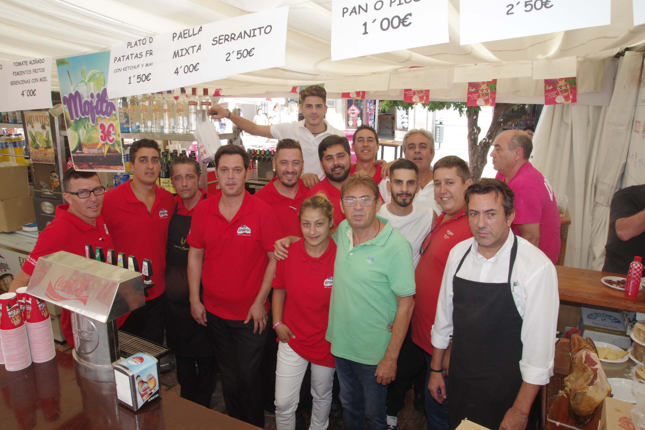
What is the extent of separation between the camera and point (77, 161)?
2.63 m

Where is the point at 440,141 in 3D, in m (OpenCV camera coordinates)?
(3.85, -2.39, 12.67)

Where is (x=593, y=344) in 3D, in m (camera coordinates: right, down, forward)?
(1.41, 0.67, 2.02)

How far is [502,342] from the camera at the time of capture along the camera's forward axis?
1.78 meters

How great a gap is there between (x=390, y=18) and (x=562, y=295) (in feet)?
6.79

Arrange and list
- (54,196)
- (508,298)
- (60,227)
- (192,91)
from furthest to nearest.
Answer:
(192,91) > (54,196) > (60,227) > (508,298)

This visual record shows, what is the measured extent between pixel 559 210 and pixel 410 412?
8.31ft

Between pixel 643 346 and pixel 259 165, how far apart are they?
353 cm

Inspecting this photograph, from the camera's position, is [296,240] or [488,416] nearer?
[488,416]

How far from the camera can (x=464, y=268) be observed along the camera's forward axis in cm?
187

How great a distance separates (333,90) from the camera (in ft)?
15.9

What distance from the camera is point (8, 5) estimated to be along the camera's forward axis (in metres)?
1.85

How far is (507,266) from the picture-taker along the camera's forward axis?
69.2 inches

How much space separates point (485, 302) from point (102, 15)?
7.38 feet

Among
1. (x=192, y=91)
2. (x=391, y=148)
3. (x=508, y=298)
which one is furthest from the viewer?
(x=391, y=148)

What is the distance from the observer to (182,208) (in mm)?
2980

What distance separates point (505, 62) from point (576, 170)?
175cm

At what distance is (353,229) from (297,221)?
0.85m

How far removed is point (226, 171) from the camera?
248cm

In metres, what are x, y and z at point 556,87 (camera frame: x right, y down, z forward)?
(2.14, -1.16, 3.55)

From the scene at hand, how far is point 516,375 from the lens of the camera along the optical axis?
1.79 m

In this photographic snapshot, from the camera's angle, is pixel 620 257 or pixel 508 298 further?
pixel 620 257

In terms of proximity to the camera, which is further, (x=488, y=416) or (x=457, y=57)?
(x=457, y=57)
